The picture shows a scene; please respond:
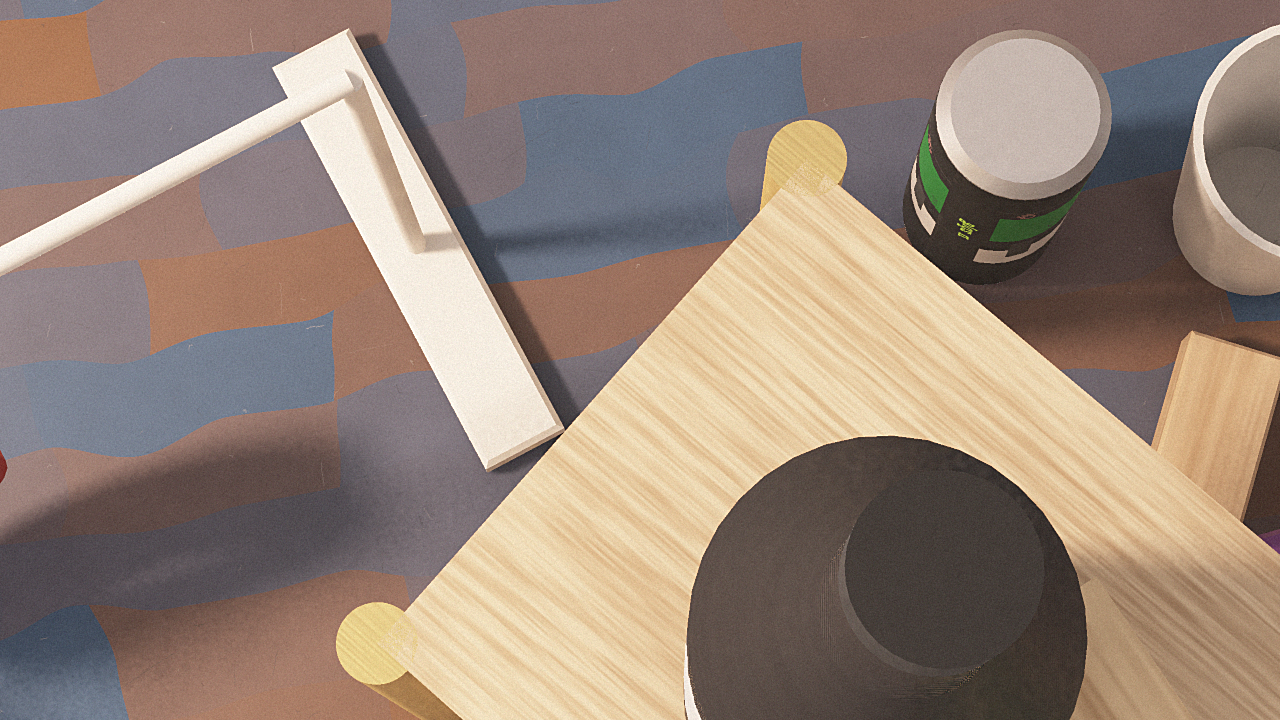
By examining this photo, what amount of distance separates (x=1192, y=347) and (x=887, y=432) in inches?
9.83

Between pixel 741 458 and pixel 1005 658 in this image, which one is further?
pixel 741 458

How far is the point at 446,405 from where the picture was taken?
0.97 meters

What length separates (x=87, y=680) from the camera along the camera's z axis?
95.9cm

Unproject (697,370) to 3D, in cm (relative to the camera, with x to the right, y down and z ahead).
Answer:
(1.5, 0.3, 73.8)

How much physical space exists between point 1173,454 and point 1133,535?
0.22 metres

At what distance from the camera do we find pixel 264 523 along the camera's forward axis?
0.97 m

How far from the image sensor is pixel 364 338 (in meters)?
0.98

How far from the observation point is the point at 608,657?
2.377 feet

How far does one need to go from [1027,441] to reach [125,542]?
36.3 centimetres

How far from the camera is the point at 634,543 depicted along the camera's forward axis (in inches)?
28.73

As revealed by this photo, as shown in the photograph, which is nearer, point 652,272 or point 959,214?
point 959,214

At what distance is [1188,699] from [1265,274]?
0.23 metres

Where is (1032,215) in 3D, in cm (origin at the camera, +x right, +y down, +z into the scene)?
(12.1, -4.4, 87.4)

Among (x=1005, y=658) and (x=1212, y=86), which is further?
(x=1212, y=86)

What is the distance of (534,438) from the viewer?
3.150 ft

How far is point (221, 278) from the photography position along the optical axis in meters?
0.98

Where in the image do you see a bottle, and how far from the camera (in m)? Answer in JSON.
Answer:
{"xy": [886, 594], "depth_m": 0.426}
